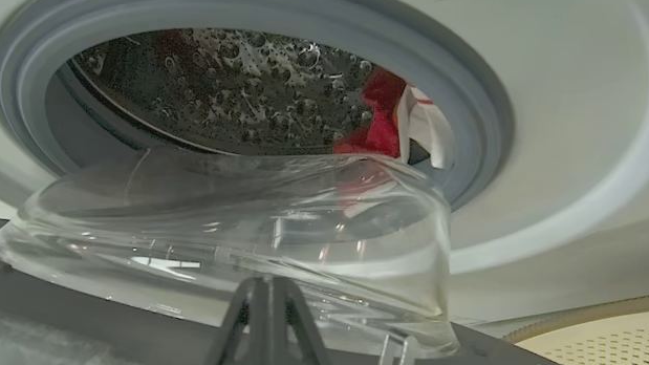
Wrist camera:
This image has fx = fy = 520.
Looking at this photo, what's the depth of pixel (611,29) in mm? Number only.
220
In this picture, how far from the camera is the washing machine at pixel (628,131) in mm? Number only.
278
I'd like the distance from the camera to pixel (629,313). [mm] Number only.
432
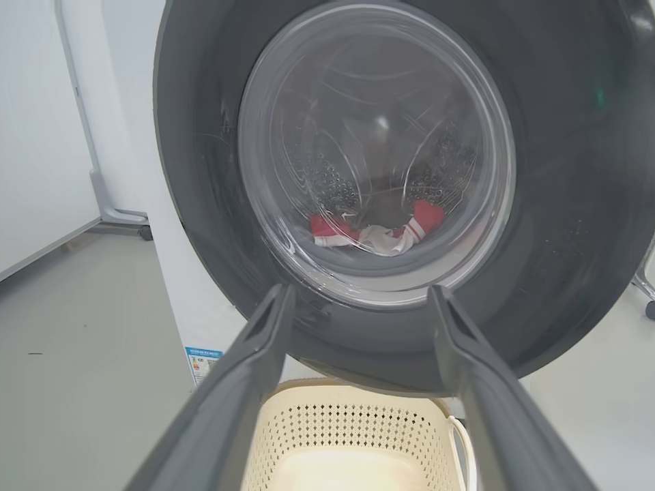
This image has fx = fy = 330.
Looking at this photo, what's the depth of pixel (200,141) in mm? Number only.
399
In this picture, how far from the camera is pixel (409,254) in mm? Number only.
450
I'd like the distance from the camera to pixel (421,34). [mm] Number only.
334
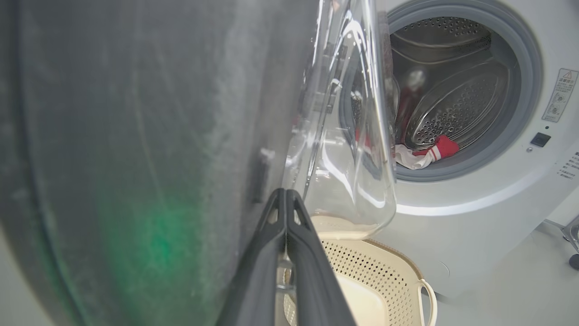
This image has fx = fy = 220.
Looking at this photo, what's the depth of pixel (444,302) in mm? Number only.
591
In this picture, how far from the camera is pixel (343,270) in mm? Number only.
591
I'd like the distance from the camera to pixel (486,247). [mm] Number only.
456
